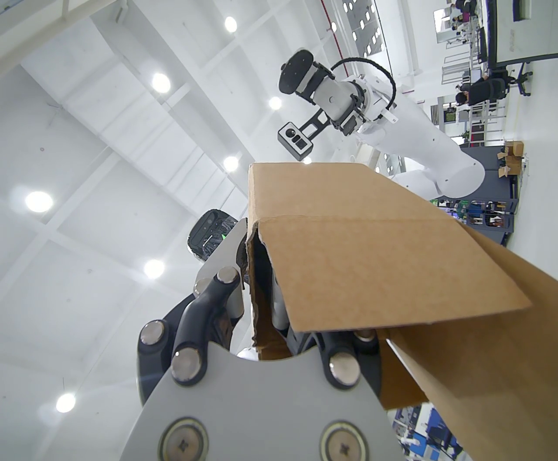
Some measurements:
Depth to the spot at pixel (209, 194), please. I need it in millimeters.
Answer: 3517mm
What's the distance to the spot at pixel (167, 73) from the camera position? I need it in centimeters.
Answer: 305.0cm
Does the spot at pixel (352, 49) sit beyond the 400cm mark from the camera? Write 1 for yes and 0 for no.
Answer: 1
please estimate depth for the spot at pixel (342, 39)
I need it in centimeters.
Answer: 564.7cm
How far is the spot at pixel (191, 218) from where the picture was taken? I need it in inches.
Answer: 137.8in
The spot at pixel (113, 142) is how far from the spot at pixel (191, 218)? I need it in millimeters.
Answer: 1517mm
